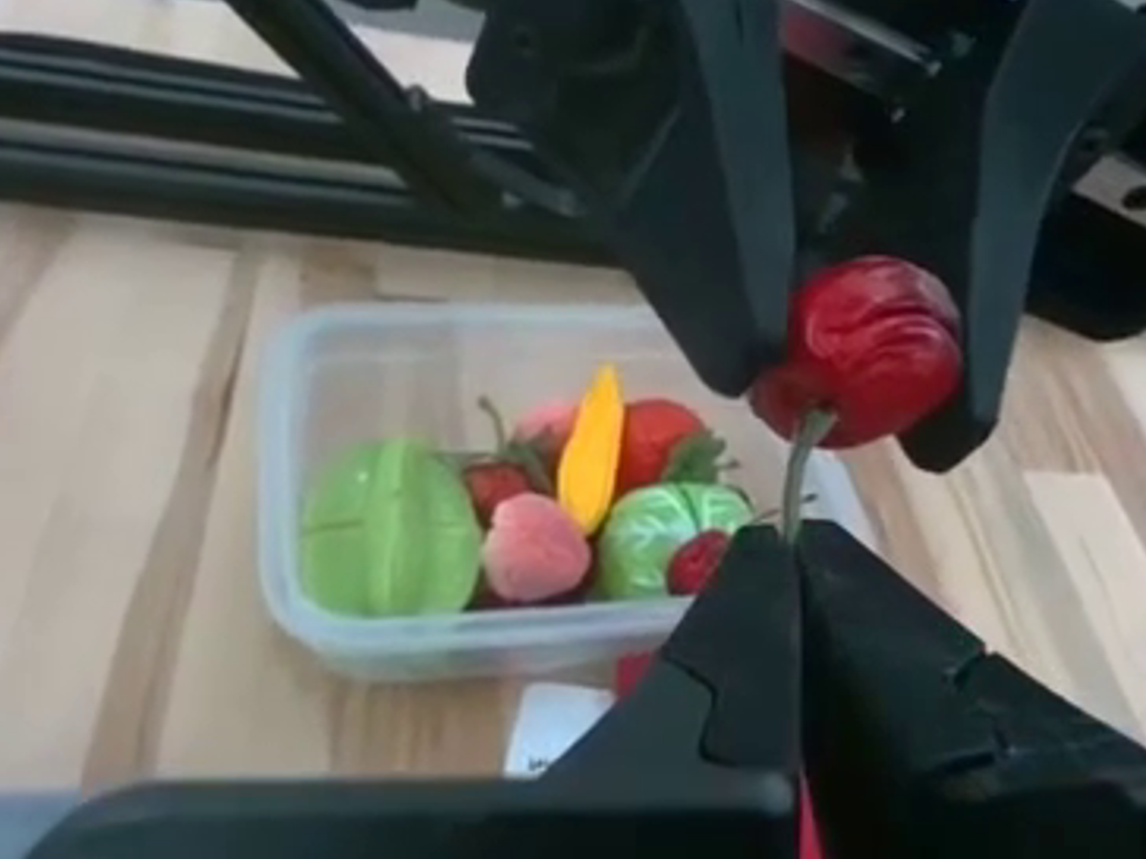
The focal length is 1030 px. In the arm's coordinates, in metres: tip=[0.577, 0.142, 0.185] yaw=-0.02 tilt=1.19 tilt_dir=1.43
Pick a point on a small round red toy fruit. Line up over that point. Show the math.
Small round red toy fruit: pixel (870, 366)
Where the gripper would land: below the image
Gap right in the image ≈ 0.007 m
Gap up in the image ≈ 0.018 m
Image right, in the arm's axes = (cos(yaw), sin(yaw)) = (cos(-0.02), sin(-0.02)) = (1.000, -0.020)
Image up, in the arm's axes = (-sin(yaw), cos(yaw)) = (0.020, 1.000)
Move = gap right * image right + gap up * image up = 0.007 * (1.000, -0.020) + 0.018 * (0.020, 1.000) = (0.007, 0.018) m
Goal = tip + move = (0.577, 0.142) + (0.007, 0.018) = (0.584, 0.160) m
Distance to move = sqrt(0.007^2 + 0.018^2) = 0.019 m
Lined up before the move (within 0.02 m)? 0.019 < 0.02, so yes
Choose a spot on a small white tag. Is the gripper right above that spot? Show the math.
Small white tag: pixel (565, 709)
Where the gripper would land: below the image
Gap right in the image ≈ 0.007 m
Gap up in the image ≈ 0.085 m
Image right, in the arm's axes = (cos(yaw), sin(yaw)) = (cos(-0.02), sin(-0.02)) = (1.000, -0.020)
Image up, in the arm's axes = (-sin(yaw), cos(yaw)) = (0.020, 1.000)
Move = gap right * image right + gap up * image up = 0.007 * (1.000, -0.020) + 0.085 * (0.020, 1.000) = (0.009, 0.085) m
Goal = tip + move = (0.577, 0.142) + (0.009, 0.085) = (0.586, 0.227) m
Distance to move = sqrt(0.009^2 + 0.085^2) = 0.085 m
Lined up (within 0.02 m)? 0.085 >= 0.02, so no
